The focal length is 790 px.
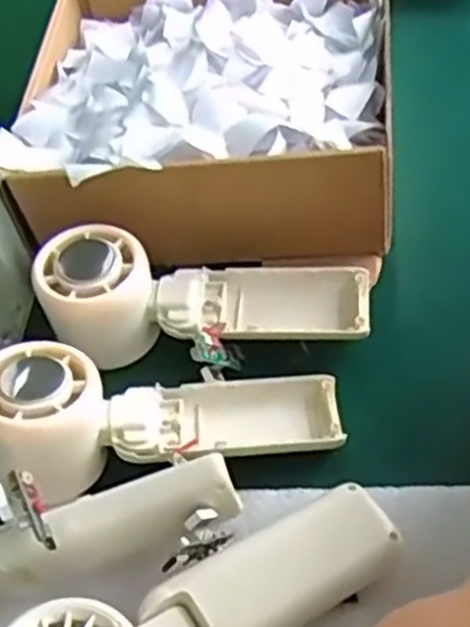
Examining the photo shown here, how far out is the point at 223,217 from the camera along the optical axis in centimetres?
43.3

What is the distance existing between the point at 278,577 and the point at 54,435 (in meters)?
0.113

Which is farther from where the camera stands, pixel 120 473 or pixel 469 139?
pixel 469 139

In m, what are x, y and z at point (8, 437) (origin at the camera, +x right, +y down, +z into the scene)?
(-0.095, 0.053, 0.332)

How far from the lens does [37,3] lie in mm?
860

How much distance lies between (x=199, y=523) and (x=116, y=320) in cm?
12.6

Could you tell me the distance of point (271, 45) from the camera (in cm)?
47.4

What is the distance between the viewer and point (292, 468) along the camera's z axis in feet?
1.166

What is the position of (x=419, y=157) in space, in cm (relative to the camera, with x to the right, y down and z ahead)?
(11.2, -9.4, 48.2)

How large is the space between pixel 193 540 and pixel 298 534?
0.043 meters

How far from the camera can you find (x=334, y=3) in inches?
20.76

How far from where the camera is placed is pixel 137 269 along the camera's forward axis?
0.399m

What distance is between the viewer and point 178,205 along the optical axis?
1.395ft

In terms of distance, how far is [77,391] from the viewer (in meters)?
0.351

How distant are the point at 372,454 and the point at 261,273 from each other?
0.116 m

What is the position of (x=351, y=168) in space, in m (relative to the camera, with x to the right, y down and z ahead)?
(0.059, -0.072, 0.400)

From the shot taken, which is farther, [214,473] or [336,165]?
[336,165]

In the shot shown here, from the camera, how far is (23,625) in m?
0.268

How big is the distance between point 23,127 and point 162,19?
13.1 cm

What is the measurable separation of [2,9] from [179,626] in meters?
0.740

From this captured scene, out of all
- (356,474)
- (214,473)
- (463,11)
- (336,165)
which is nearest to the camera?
(214,473)

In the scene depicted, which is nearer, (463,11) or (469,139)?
(469,139)

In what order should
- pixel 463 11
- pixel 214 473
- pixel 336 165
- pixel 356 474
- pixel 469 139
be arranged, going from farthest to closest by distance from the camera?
1. pixel 463 11
2. pixel 469 139
3. pixel 336 165
4. pixel 356 474
5. pixel 214 473
